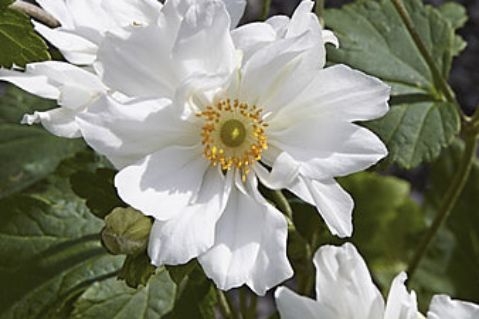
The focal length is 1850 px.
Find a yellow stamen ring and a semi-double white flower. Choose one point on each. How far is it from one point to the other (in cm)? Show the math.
Yellow stamen ring: at (233, 135), depth ~ 45.4 cm
Semi-double white flower: at (228, 131), depth ~ 45.5 cm
Offset in the image plane ~ 0.1 cm
Depth offset = 45.5 - 45.4 = 0.1 cm
Distance = sqrt(offset in the image plane**2 + depth offset**2) = sqrt(0.1**2 + 0.1**2) = 0.1 cm
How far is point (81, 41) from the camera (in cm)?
46.1
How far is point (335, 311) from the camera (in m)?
0.479
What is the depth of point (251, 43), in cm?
44.4
